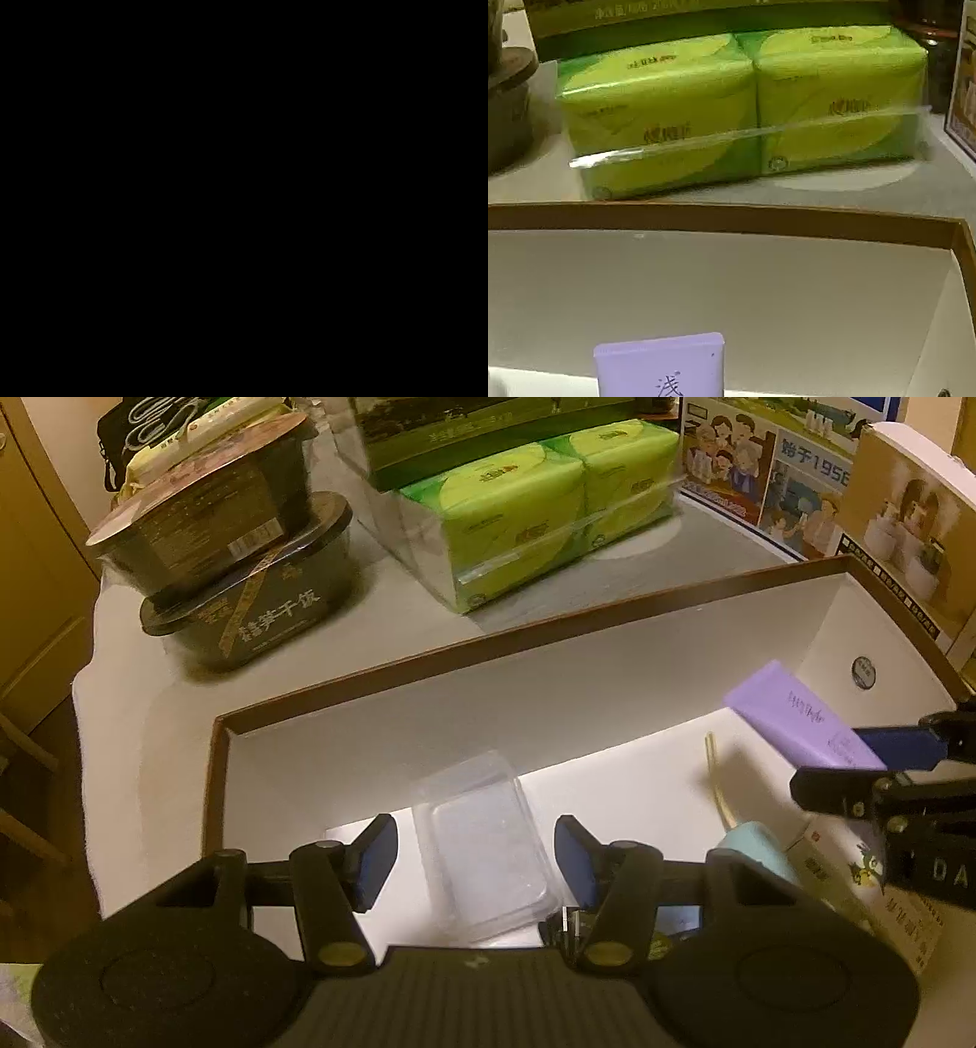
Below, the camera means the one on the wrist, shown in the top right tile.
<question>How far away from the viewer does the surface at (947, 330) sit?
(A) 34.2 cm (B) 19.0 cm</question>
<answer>(B)</answer>
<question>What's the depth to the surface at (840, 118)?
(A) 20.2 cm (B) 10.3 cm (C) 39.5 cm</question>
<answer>(C)</answer>
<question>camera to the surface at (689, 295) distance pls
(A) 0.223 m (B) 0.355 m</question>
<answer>(A)</answer>
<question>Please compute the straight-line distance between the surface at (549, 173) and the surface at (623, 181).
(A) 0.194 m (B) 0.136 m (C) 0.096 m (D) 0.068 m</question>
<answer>(C)</answer>
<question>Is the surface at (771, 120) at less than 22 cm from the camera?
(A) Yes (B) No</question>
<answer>(B)</answer>
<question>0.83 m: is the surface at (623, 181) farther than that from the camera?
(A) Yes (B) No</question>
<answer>(B)</answer>
